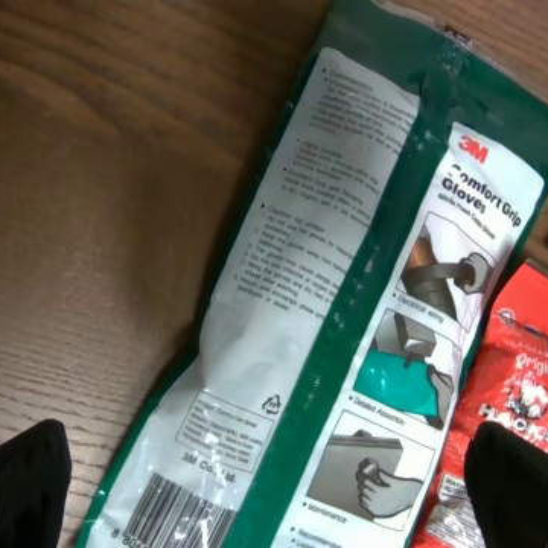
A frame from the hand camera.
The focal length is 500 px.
[request] How far does the camera sit from the glove pack at pixel (352, 306)?
[reply] 0.201 m
[request] how much do we shift the wrist sideways to center the fingers on the glove pack at pixel (352, 306)
[reply] 0.037 m right
